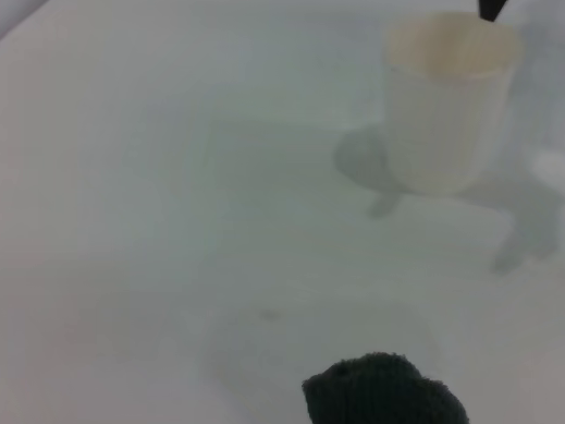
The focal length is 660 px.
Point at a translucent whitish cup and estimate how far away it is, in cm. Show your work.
Location: (452, 62)
Edge pixels: (453, 12), (453, 192)
Size in the image = 192 - 12 = 180 px
True size ≈ 9.6 cm
Depth = focal length · true size / size in the image = 660 · 9.6 / 180 = 35.2 cm
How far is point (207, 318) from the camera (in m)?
0.31
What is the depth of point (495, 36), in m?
0.35
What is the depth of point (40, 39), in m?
0.52
